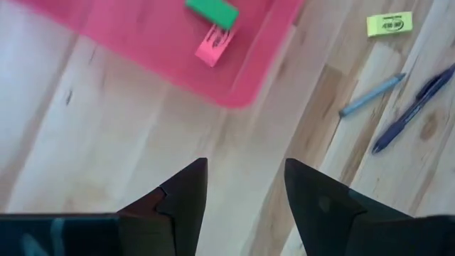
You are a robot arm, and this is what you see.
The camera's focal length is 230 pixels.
Determine the displacement, expressed in the gripper frame, that brings the fingertips to the small green eraser at column 228, row 13. left: 0.4 in, then up: 3.3 in, then forward: 5.4 in
I need to line up with the yellow eraser at column 391, row 23. How far sideways? right: 6.5 in
Looking at the gripper, is the dark blue pen at column 439, row 80 off to its left or its right? right
Tell me whether the hand should shift up or down, as the wrist camera sees it, to point at the yellow eraser at column 391, row 23. up
